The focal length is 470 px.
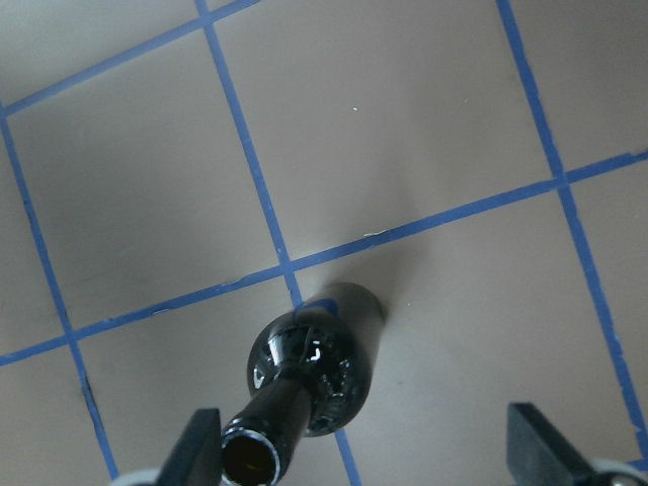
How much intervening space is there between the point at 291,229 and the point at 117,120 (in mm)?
201

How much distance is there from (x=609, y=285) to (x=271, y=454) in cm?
31.6

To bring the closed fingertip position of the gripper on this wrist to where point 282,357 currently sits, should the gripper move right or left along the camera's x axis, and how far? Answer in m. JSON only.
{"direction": "left", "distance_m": 0.037}

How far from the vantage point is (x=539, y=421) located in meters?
0.130

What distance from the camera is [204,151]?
43.3cm

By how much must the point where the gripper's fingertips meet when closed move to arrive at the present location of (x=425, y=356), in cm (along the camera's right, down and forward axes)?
(7.2, 4.1, 24.4)

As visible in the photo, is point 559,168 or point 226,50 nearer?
point 559,168

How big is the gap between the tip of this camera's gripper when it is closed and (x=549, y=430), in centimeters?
6.0

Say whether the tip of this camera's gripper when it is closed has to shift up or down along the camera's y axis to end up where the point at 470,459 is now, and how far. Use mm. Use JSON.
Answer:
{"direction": "down", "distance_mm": 128}

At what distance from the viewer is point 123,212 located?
0.453 meters

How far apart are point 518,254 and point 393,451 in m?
0.203

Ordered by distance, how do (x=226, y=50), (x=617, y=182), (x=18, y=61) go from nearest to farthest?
1. (x=617, y=182)
2. (x=226, y=50)
3. (x=18, y=61)

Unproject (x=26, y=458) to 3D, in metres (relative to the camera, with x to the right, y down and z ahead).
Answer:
(-0.322, 0.232, 0.492)

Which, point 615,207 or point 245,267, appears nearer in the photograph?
point 615,207

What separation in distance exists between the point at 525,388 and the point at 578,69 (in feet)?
0.856

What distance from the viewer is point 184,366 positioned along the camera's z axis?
449 mm

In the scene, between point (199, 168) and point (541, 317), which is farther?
point (199, 168)

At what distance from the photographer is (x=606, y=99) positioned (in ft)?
1.196

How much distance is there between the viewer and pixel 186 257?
1.452ft

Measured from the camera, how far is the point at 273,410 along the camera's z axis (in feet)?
0.638

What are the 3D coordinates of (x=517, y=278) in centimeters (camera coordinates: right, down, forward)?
(15.5, 3.2, 38.5)

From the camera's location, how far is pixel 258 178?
1.393 ft

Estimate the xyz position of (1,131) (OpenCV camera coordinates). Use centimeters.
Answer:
(-33.6, -11.2, 47.5)

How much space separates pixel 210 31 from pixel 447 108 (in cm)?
22.5

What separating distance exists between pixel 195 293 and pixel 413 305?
0.203 m

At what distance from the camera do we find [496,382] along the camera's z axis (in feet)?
1.289

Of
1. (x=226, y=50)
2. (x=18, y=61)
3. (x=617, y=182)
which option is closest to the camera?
(x=617, y=182)
